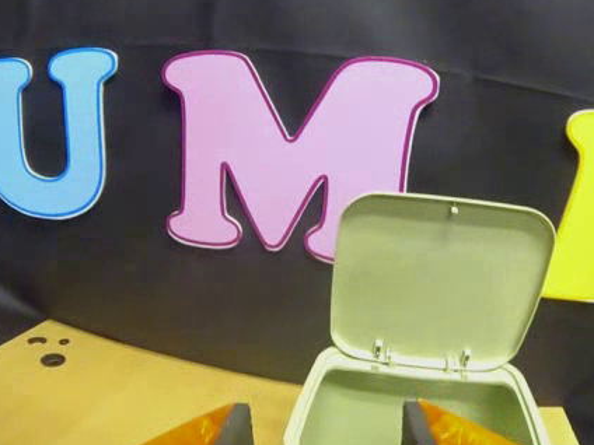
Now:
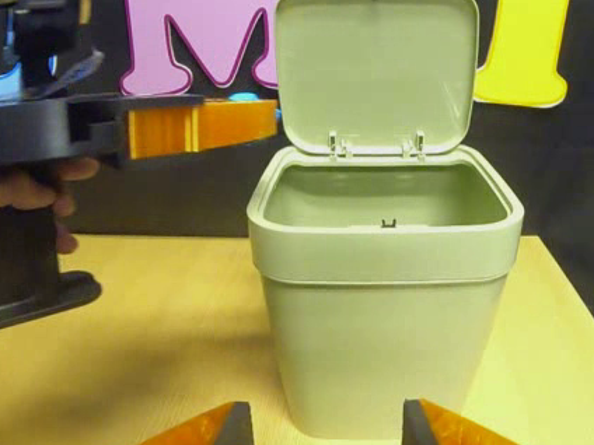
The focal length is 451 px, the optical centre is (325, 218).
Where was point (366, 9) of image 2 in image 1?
[437, 227]
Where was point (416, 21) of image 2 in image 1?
[486, 244]
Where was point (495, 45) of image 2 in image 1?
[560, 238]
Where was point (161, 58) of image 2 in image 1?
[212, 206]
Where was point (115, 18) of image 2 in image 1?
[169, 151]
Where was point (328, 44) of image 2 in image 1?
[392, 257]
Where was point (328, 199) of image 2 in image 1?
[365, 394]
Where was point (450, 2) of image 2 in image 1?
[524, 226]
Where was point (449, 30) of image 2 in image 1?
[517, 254]
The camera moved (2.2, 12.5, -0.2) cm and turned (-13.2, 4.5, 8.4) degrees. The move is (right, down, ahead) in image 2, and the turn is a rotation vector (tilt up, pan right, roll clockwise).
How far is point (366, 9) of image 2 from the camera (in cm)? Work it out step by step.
In image 1: (437, 227)
Lens distortion: too large to triangulate
Estimated depth ≈ 36.2 cm
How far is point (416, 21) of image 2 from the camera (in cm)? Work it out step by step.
In image 1: (486, 244)
Lens distortion: too large to triangulate
Estimated depth ≈ 36.5 cm
